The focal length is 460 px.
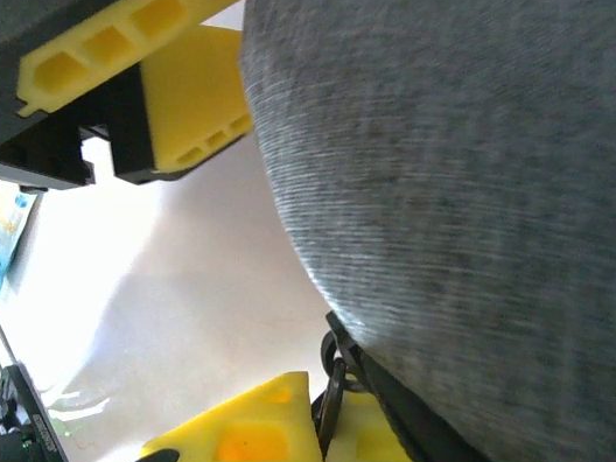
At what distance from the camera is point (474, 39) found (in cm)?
6.3

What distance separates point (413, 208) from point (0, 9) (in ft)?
0.248

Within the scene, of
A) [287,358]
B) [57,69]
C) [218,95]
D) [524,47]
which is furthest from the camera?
[287,358]

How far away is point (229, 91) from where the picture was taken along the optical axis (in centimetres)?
16.1

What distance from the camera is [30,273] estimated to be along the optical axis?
1.442 feet

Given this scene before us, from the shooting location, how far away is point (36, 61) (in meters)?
0.084

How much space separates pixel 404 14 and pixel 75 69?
6.7 centimetres

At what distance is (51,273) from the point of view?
0.408 metres

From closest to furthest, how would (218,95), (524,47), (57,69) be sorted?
(524,47)
(57,69)
(218,95)

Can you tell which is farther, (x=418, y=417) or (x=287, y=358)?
(x=287, y=358)

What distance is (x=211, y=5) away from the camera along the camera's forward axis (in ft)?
0.321

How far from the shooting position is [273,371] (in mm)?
229

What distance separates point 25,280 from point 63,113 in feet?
1.221

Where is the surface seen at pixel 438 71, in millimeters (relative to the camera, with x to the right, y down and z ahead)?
(18, -23, 65)

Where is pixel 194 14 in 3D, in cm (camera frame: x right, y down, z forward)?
(-2.4, -4.6, 9.7)

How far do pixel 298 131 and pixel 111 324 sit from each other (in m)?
0.308

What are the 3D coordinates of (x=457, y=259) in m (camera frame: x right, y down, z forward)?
(0.020, 0.004, 0.059)

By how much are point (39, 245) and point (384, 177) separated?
1.480 feet

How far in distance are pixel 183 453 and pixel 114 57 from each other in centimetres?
7.7

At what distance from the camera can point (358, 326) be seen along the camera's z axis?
70mm

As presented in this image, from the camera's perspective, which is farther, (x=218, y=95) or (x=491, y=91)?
(x=218, y=95)

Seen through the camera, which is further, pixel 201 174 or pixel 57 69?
pixel 201 174

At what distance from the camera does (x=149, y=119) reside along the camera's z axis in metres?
0.163
